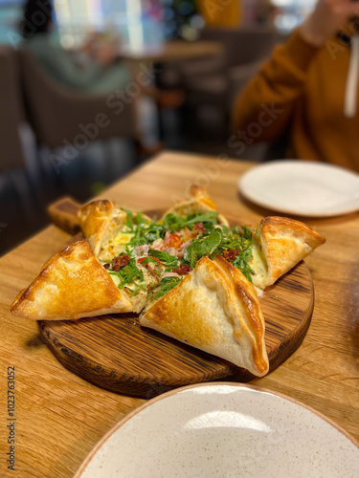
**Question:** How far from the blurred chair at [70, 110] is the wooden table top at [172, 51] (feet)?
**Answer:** 2.5 feet.

